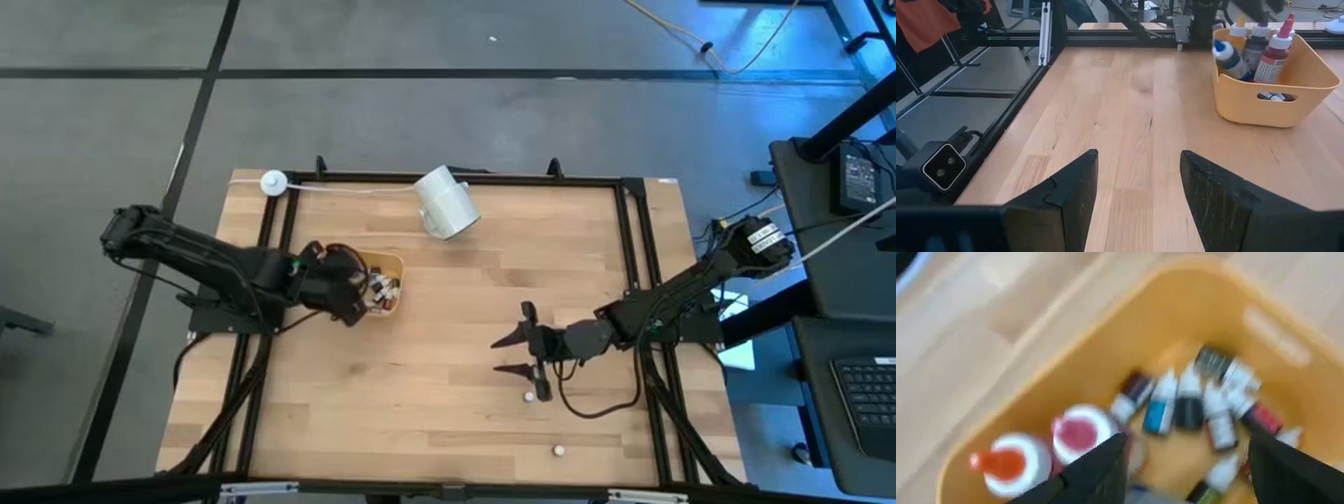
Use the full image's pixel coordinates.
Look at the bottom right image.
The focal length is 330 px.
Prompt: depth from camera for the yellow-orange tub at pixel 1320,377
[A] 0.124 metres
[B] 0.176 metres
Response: B

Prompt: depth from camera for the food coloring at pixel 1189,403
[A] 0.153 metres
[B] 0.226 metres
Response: B

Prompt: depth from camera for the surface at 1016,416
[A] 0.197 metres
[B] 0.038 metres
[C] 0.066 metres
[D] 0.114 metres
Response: A

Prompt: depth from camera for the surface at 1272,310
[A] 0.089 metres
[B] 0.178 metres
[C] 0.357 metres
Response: B

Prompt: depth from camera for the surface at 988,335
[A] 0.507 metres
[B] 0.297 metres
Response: B

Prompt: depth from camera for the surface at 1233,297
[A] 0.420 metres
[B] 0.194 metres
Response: B

